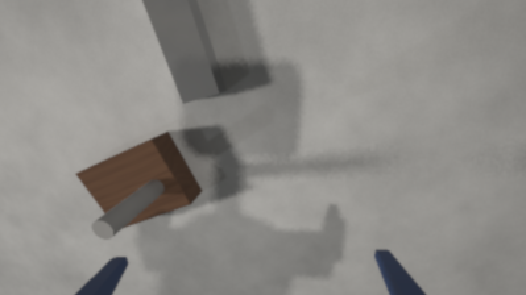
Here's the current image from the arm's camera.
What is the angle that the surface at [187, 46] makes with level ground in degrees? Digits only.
0

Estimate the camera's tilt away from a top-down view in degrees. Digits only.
20

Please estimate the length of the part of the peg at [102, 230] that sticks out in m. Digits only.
0.05

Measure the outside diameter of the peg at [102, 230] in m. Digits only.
0.01

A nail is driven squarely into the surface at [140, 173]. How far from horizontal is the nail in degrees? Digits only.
90

